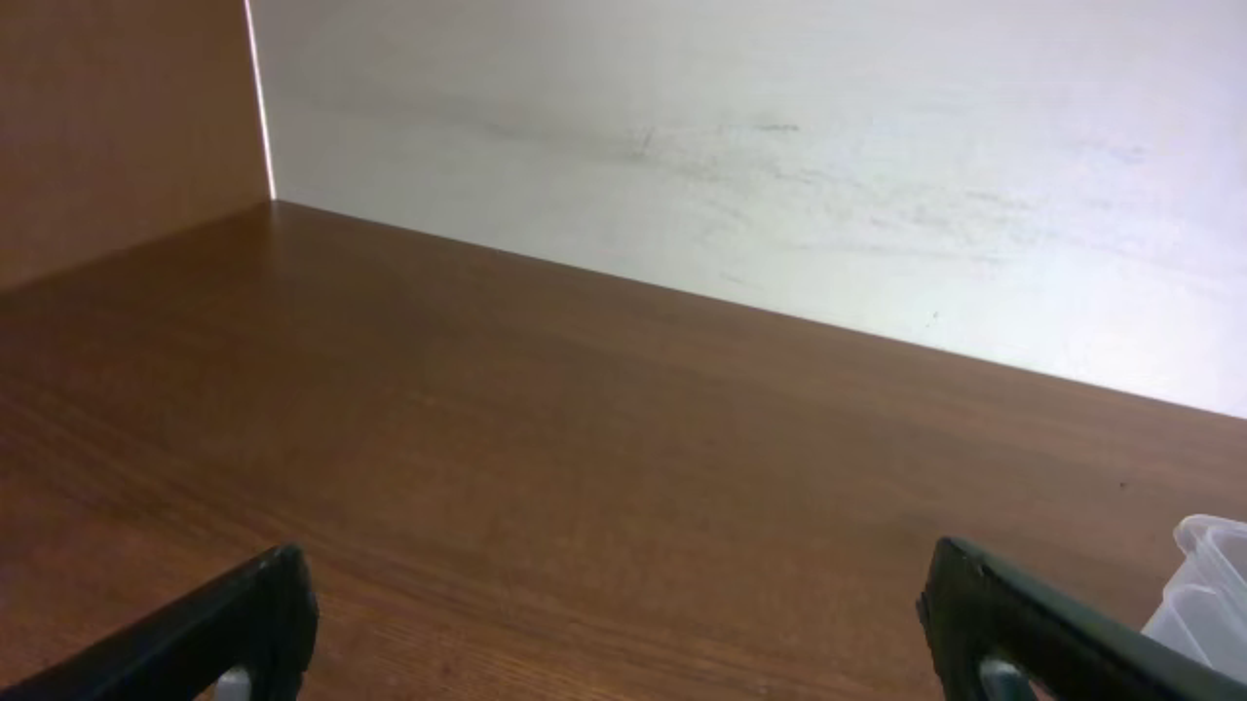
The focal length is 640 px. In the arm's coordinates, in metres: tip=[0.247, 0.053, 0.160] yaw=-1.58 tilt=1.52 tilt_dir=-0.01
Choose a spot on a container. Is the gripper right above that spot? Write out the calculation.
Container: pixel (1207, 583)
Spot straight below the gripper: below the image
Error right in the image: about 0.234 m
Error up in the image: about 0.099 m
Image right, in the arm's axes = (cos(yaw), sin(yaw)) = (cos(-1.58), sin(-1.58)) = (-0.009, -1.000)
Image up, in the arm's axes = (-sin(yaw), cos(yaw)) = (1.000, -0.009)
Move = error right * image right + error up * image up = 0.234 * (-0.009, -1.000) + 0.099 * (1.000, -0.009) = (0.097, -0.235) m
New position = tip + move = (0.247, 0.053) + (0.097, -0.235) = (0.344, -0.182) m
Length of the move = sqrt(0.097^2 + (-0.235)^2) = 0.254 m
Lined up (within 0.02 m)? 0.254 >= 0.02, so no
